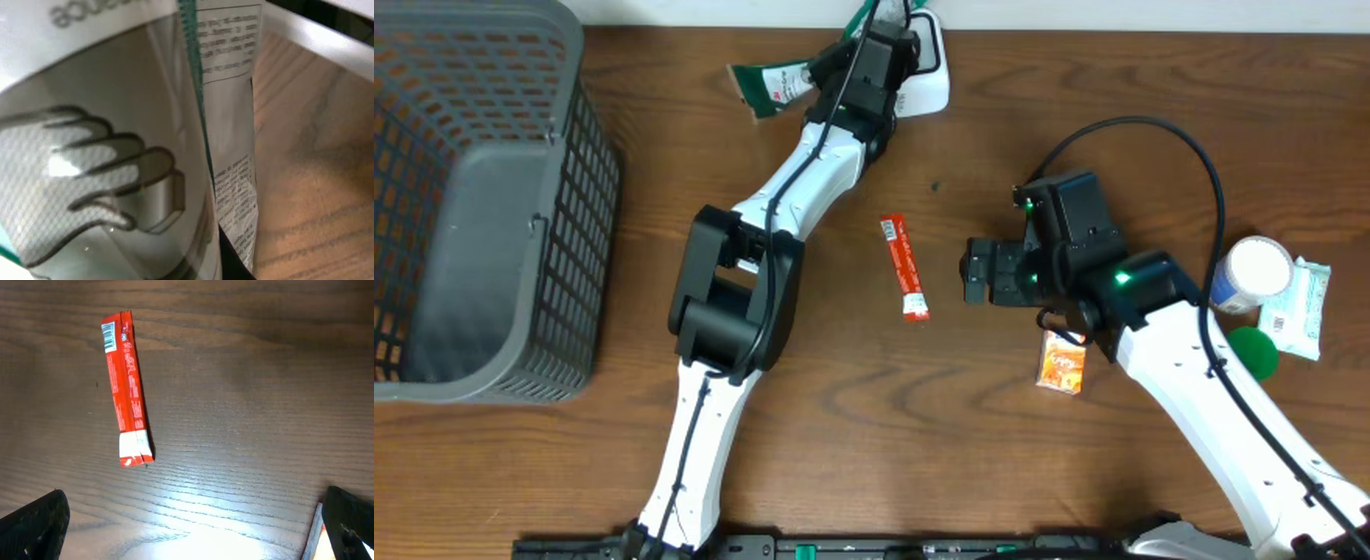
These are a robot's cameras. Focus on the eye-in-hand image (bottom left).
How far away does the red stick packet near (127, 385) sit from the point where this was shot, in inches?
It's about 10.0 in away.
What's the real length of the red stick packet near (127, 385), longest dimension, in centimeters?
I'd say 15.7 cm.
